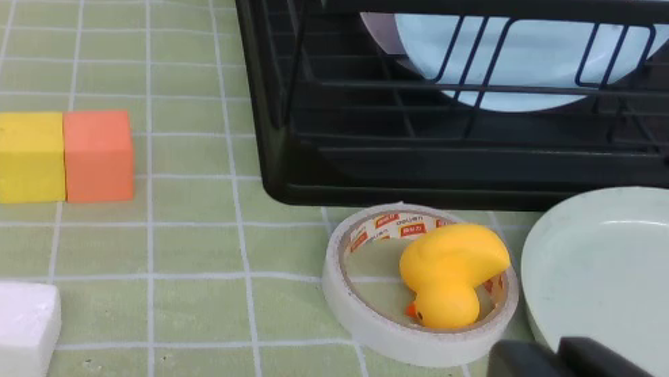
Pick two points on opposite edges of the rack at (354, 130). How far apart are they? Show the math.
Physical size ~ 27.9 cm
Edge pixels: (241, 28), (652, 41)
Apparent size = sqrt((652 - 241)**2 + (41 - 28)**2) = 411 px
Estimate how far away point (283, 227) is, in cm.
46.2
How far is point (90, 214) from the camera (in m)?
0.46
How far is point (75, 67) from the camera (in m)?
0.58
